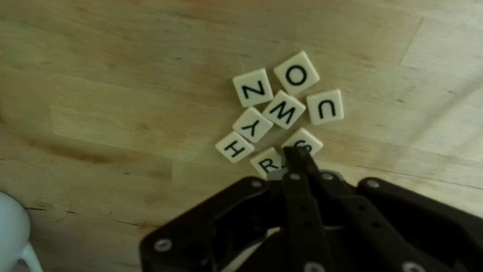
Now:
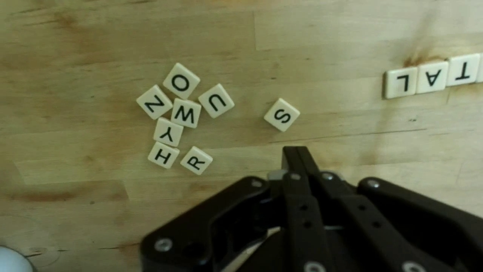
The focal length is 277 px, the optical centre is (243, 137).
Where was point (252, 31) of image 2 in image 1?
[408, 41]
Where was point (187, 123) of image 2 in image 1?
[280, 122]
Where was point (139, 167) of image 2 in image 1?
[198, 152]
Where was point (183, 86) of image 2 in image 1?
[297, 80]
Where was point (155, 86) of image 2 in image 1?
[263, 69]
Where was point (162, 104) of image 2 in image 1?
[262, 93]
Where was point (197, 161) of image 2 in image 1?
[270, 164]
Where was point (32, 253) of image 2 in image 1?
[35, 206]
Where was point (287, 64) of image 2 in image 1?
[425, 90]
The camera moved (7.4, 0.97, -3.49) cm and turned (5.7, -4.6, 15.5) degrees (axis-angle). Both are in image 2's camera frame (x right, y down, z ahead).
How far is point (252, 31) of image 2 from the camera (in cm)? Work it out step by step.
In image 1: (408, 41)
Lens distortion: small
Without the rotation = (408, 41) rotated by (-5.7, 4.6, -15.5) degrees = (403, 23)
Disparity in x = 403 - 252 = 151 px
Pixels from centre = 403 - 243 = 160 px
Depth = (focal length * move right - pixels from centre * move ahead) / disparity = (277 * 7.4 - 160 * (-3.49)) / 151 = (2049.8 - (-558.4)) / 151 = 2608.2 / 151 = 17.3 cm
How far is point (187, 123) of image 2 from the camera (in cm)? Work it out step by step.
In image 1: (280, 122)
Lens distortion: small
Without the rotation = (280, 122) rotated by (-5.7, 4.6, -15.5) degrees = (301, 137)
Disparity in x = 301 - 187 = 114 px
Pixels from centre = 301 - 243 = 58 px
Depth = (focal length * move right - pixels from centre * move ahead) / disparity = (277 * 7.4 - 58 * (-3.49)) / 114 = (2049.8 - (-202.42)) / 114 = 2252.22 / 114 = 19.8 cm
